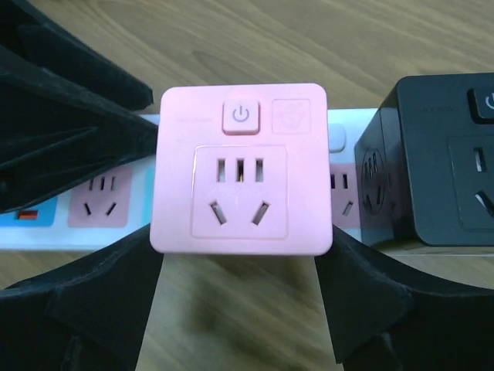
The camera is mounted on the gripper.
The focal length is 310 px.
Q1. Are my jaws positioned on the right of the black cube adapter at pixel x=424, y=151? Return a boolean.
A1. false

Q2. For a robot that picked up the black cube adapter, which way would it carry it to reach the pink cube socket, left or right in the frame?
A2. left

